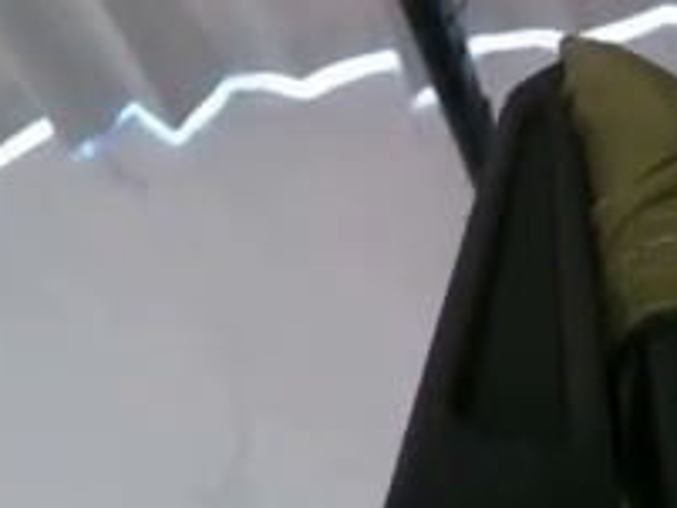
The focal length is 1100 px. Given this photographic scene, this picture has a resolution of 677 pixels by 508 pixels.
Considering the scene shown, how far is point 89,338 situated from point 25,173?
0.39 m

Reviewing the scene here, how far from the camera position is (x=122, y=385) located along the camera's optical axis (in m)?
1.43

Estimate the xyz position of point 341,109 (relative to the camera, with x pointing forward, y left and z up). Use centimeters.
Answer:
(163.1, -1.3, 21.9)

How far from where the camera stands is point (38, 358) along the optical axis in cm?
151.2

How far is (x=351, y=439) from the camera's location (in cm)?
125.4

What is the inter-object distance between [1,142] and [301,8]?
1.835 ft

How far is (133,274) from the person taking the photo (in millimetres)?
1553

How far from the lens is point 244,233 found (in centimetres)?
152.9

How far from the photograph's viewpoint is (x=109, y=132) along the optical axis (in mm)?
1765

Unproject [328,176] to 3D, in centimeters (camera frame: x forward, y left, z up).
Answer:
(154.9, 0.5, 11.2)

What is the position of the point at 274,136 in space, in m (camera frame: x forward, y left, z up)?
(1.642, 0.086, 0.179)

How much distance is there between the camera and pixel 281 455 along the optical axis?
1.27 meters

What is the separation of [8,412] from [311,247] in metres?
0.43

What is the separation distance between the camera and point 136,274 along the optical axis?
1.55m

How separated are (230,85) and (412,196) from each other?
1.373 feet

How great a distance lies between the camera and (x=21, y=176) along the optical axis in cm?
176.8
